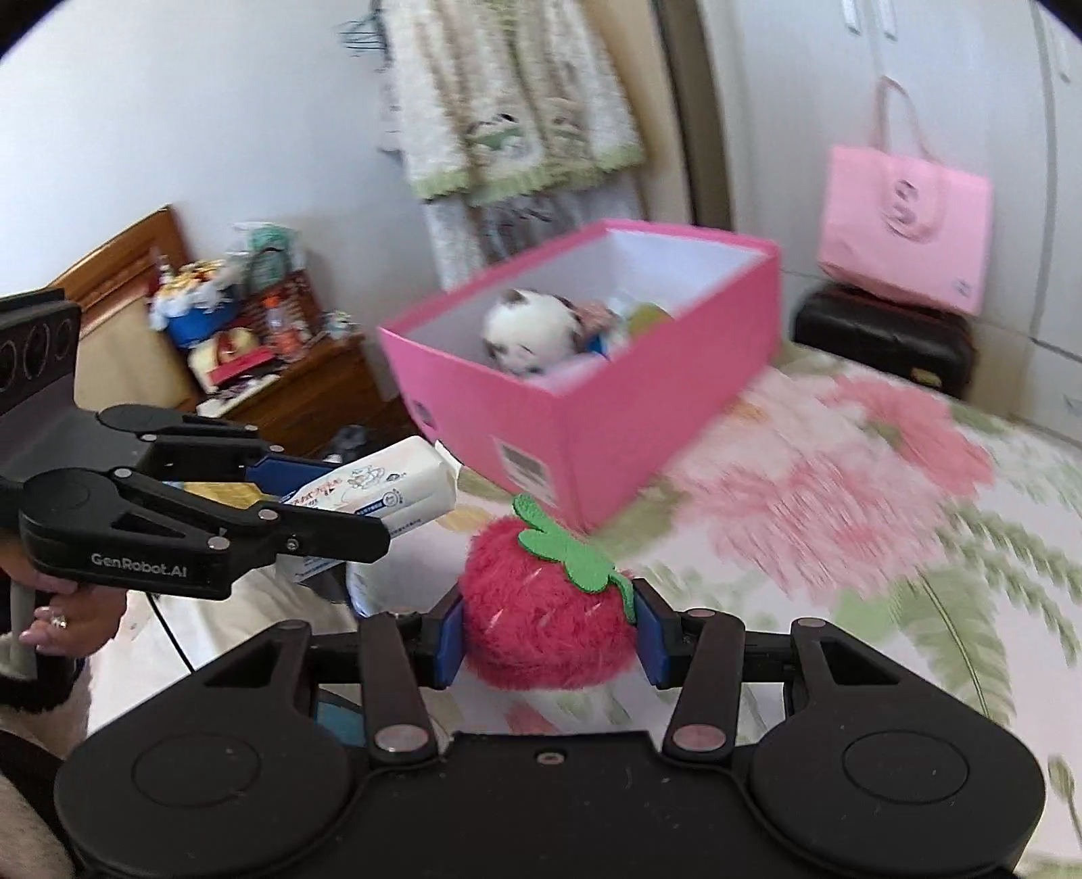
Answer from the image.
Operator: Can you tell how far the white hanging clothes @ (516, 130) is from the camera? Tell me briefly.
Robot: 87.2 cm or so.
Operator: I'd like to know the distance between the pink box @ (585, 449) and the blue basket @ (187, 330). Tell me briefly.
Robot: Straight line: 122.2 cm.
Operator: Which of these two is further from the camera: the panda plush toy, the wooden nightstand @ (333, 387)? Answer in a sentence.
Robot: The wooden nightstand is deeper.
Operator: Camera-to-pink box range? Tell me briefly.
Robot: Looks like 28.0 cm.
